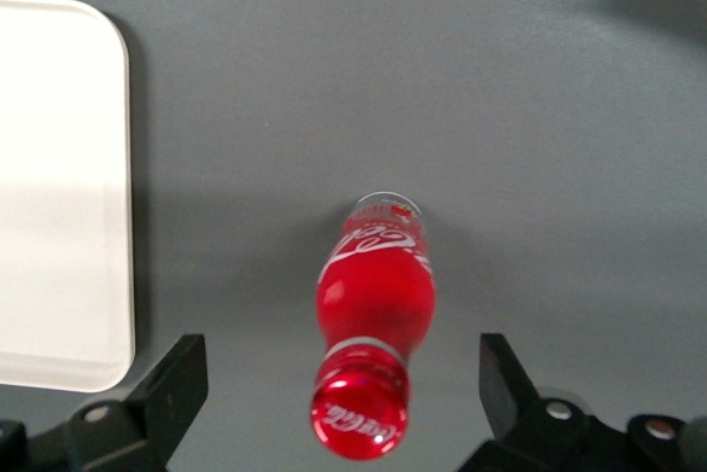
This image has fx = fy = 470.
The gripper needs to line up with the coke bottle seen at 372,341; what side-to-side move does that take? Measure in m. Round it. 0.01 m right
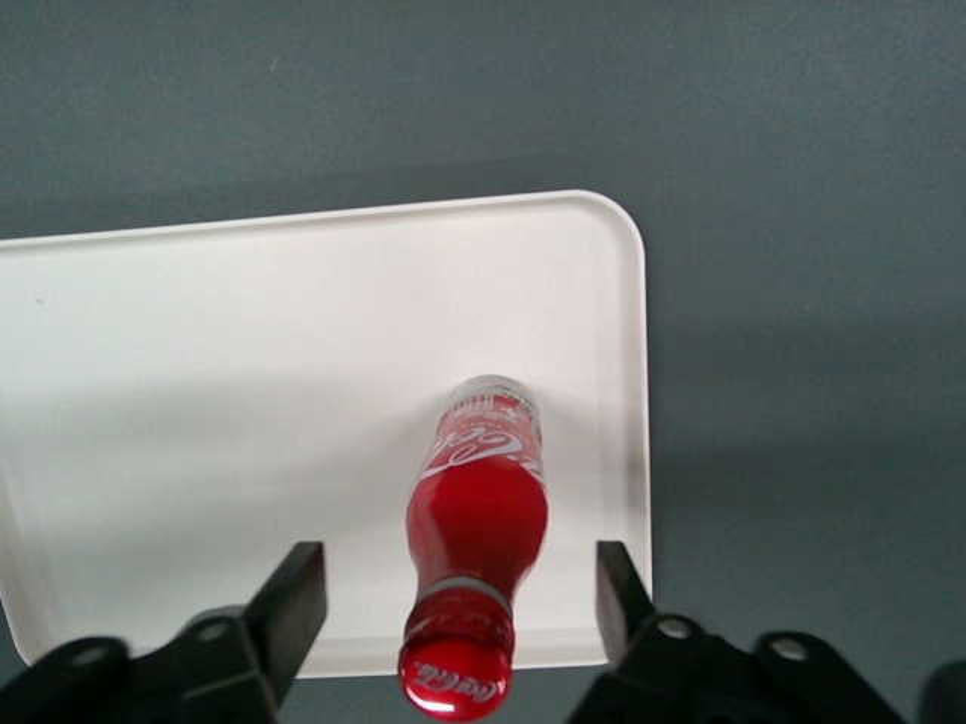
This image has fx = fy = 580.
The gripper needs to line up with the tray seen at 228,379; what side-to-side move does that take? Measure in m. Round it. 0.13 m left
